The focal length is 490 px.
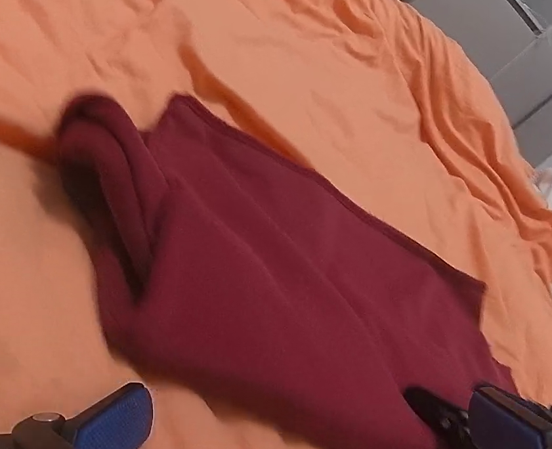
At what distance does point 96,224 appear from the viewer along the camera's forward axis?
191 millimetres

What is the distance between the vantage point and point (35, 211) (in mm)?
167

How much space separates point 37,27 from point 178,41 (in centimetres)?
15.2

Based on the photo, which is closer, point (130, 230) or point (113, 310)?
point (113, 310)

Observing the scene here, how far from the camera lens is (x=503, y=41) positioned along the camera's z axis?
1.739m

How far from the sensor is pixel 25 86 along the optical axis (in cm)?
28.9

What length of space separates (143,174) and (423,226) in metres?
0.476

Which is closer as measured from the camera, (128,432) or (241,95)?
(128,432)

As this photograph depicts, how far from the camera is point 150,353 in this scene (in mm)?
155

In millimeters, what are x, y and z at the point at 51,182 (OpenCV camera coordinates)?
(-94, -19, 190)

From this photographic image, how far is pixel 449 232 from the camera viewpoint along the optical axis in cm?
64.7

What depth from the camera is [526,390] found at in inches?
20.31

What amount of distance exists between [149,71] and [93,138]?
24.6cm

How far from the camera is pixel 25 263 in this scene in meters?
0.142

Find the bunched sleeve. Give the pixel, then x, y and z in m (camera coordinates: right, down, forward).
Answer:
(102, 169), at (-0.068, -0.023, 0.184)

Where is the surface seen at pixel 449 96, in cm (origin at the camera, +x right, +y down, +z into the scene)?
(34.0, -26.2, 91.2)

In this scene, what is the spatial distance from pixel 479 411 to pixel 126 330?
0.113 m

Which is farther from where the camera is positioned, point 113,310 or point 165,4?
point 165,4
